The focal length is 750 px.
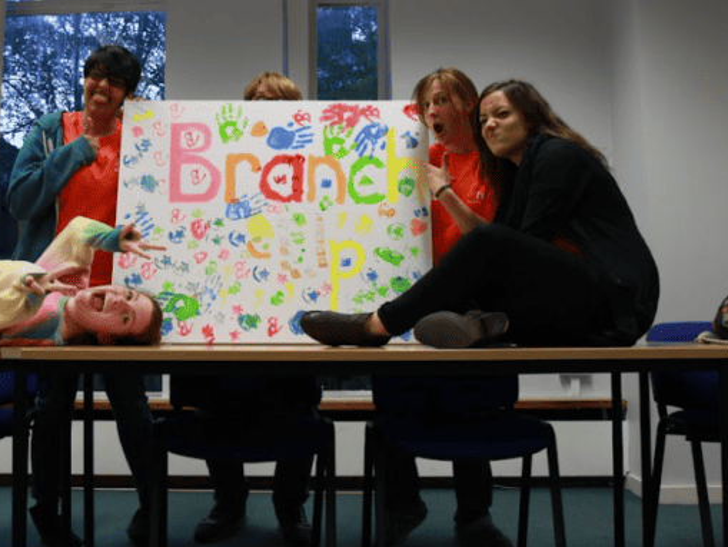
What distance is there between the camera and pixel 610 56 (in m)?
4.05

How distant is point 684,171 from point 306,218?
217 cm

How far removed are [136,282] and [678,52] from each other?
284 centimetres

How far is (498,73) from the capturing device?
158 inches

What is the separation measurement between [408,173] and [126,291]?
3.19 ft

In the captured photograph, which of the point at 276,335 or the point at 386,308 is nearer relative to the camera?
the point at 386,308

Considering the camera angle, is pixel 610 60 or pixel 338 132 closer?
pixel 338 132

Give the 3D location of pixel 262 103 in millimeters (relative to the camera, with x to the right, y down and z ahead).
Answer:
(-335, -558, 2430)

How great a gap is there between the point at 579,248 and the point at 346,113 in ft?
2.84

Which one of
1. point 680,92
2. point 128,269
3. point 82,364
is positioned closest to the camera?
point 82,364

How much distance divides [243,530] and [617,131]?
273 cm

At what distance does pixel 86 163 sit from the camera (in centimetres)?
232

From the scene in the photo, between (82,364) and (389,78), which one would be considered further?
(389,78)

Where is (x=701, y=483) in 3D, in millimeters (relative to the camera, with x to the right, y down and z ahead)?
(1002, 625, 2355)

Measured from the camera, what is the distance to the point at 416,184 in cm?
240

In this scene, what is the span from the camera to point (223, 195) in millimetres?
2319

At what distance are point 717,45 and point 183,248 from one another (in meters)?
2.84

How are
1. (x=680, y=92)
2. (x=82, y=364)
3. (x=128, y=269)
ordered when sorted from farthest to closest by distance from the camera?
(x=680, y=92)
(x=128, y=269)
(x=82, y=364)

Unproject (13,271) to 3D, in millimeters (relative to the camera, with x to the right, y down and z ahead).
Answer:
(-859, -5, 1760)

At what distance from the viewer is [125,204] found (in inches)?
90.3

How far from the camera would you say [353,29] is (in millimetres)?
4258

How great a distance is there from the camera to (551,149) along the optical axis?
2.05 meters

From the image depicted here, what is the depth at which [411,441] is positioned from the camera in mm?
2144
